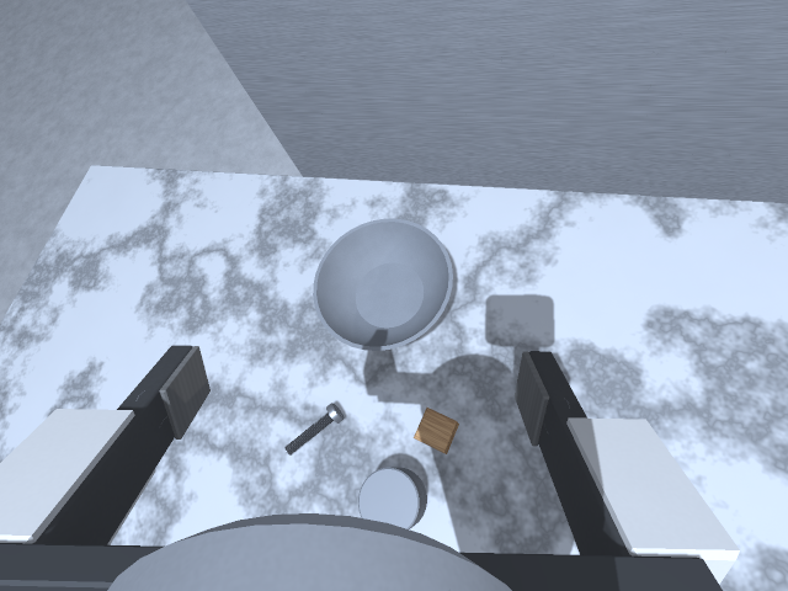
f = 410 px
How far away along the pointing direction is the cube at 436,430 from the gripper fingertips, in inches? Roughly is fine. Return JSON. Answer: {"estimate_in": 4}
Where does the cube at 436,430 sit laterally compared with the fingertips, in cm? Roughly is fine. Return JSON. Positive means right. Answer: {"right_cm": 4}
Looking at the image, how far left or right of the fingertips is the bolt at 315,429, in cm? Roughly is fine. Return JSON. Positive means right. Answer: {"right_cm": -5}
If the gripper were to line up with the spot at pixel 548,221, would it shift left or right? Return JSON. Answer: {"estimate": "right"}
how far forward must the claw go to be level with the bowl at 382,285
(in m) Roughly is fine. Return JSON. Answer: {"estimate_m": 0.21}
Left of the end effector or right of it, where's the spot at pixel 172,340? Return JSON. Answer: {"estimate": "left"}
